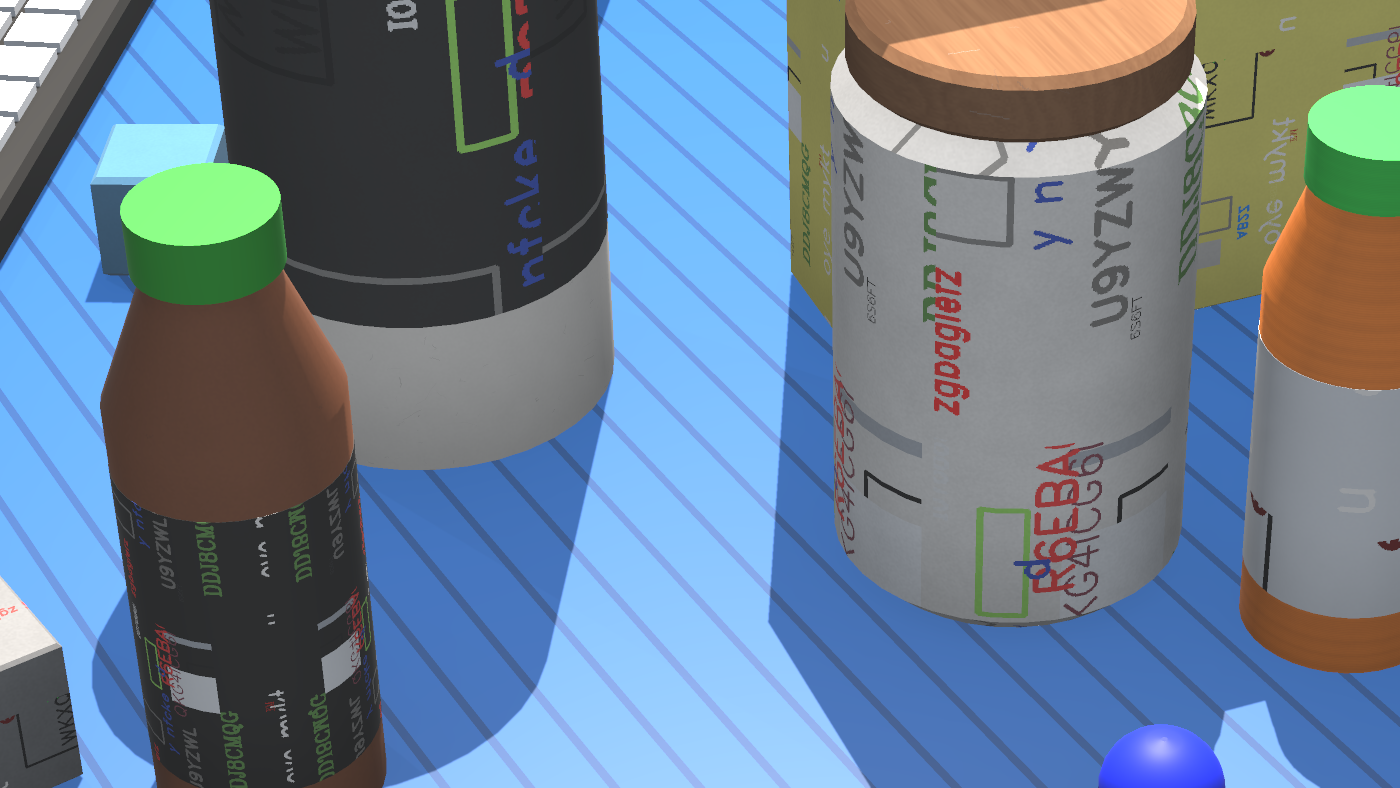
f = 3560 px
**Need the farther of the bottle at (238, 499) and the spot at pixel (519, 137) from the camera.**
the spot at pixel (519, 137)

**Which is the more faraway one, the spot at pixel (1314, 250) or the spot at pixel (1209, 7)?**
the spot at pixel (1209, 7)

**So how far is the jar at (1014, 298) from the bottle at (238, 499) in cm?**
roughly 16.4 centimetres

